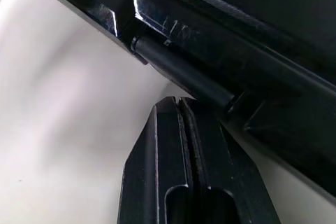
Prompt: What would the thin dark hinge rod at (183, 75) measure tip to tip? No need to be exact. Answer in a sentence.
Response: Based on the photo, the length of the thin dark hinge rod at (183, 75) is estimated at 32 mm.

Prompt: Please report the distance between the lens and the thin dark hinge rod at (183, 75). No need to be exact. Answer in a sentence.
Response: From the viewpoint of this photo, the thin dark hinge rod at (183, 75) is 76 mm away.

